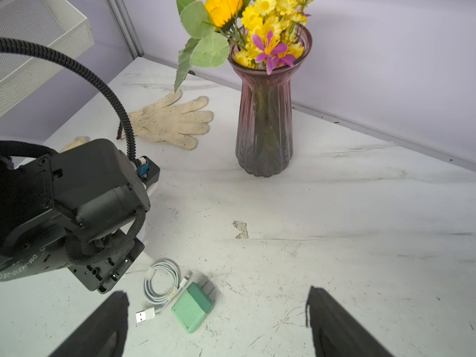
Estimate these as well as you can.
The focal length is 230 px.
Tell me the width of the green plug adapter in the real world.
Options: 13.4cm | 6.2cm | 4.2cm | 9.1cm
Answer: 4.2cm
